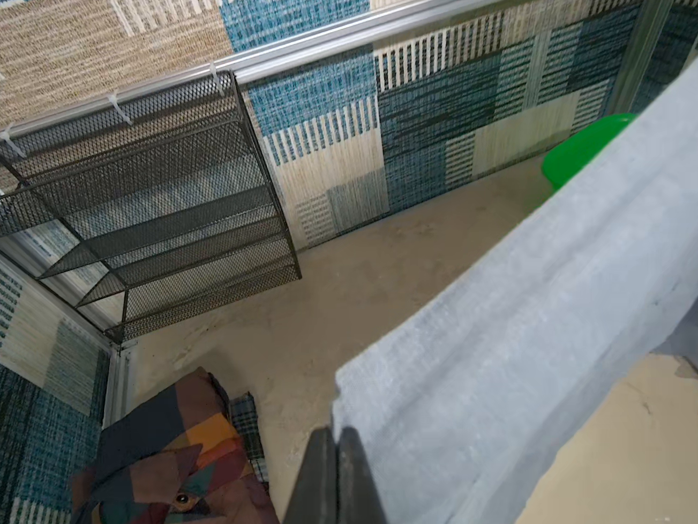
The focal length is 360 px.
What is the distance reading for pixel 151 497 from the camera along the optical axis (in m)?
0.405

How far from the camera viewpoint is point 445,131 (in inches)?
28.79

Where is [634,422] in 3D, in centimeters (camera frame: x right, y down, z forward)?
(36.2, 18.9, 48.6)

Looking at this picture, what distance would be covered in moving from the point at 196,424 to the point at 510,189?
0.713 meters

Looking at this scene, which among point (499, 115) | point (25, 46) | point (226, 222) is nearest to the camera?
point (25, 46)

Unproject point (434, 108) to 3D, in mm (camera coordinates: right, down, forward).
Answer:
(161, -278, 686)

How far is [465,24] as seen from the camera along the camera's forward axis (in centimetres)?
60.1

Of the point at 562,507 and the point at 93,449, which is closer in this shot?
the point at 562,507

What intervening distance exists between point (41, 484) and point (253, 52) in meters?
0.621

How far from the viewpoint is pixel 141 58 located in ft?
1.501

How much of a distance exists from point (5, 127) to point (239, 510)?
0.535 metres

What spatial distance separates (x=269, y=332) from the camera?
654 millimetres

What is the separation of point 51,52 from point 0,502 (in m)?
0.517

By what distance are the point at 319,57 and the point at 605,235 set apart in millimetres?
457

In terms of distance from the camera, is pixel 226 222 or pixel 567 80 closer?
pixel 226 222

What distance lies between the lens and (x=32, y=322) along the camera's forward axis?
0.558m

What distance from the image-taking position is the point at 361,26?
19.08 inches

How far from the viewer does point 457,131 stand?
2.435ft

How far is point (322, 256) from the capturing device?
747 millimetres

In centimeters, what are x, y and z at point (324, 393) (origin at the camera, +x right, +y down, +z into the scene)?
(-4.1, 18.9, 57.0)

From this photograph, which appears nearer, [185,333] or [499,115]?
[185,333]

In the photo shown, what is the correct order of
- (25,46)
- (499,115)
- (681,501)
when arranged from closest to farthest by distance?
(25,46) → (681,501) → (499,115)

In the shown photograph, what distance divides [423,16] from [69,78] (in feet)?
1.587
